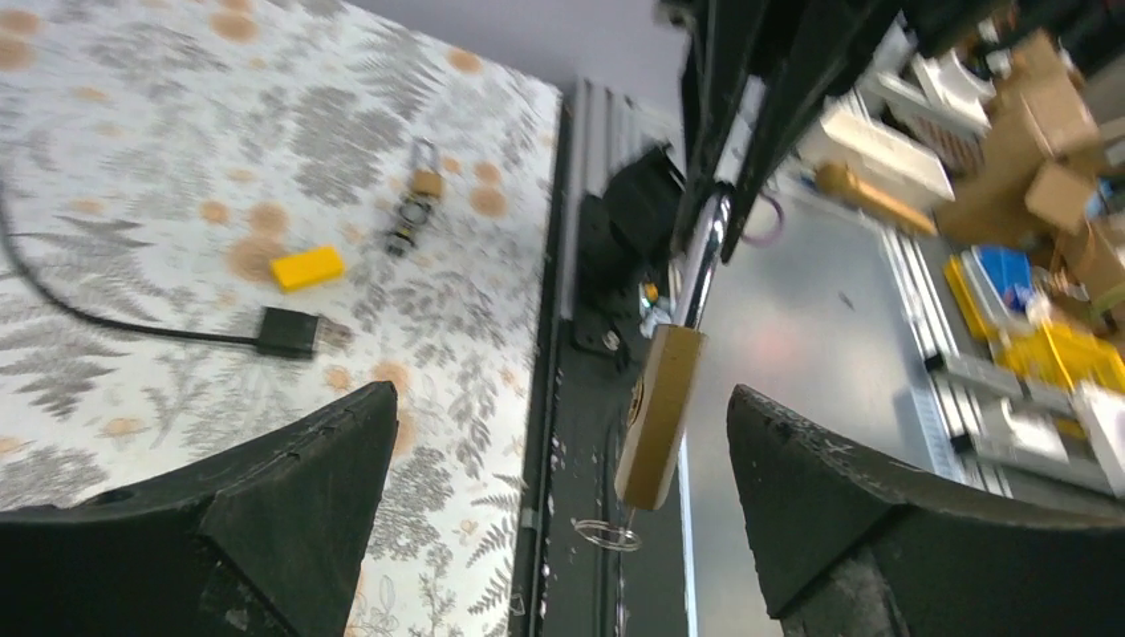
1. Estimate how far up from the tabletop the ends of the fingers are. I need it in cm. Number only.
29.2
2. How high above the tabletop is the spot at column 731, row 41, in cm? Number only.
35.3
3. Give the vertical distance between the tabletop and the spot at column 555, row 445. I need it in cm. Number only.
0.0
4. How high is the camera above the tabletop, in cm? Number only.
41.8
